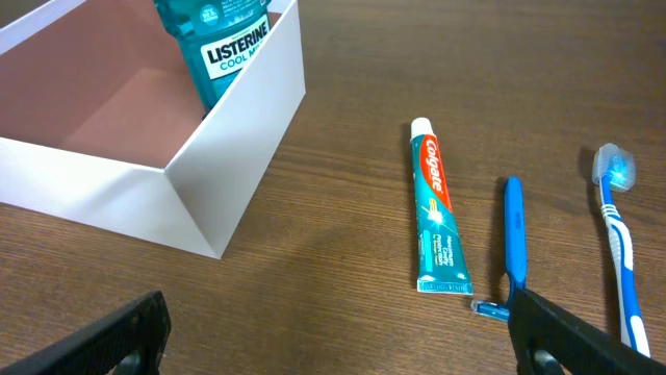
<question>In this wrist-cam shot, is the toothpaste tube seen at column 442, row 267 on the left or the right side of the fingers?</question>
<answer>Right, judging by the image.</answer>
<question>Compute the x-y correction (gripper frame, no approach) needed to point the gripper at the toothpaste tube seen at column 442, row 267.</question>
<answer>The alignment correction needed for the toothpaste tube seen at column 442, row 267 in the gripper's frame is 0.070 m to the right and 0.062 m down.</answer>
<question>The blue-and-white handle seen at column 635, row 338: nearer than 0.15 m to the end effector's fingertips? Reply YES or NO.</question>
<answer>NO</answer>
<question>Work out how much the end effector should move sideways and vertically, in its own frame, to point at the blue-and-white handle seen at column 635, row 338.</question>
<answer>You'd move 0.167 m to the right and 0.081 m down.</answer>
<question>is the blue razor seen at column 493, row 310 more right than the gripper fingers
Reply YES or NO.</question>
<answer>YES</answer>
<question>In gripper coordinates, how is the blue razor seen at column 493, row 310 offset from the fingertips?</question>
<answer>Using the gripper's own axes, the move from the fingertips to the blue razor seen at column 493, row 310 is 0.095 m to the right, 0.076 m down and 0.077 m forward.</answer>
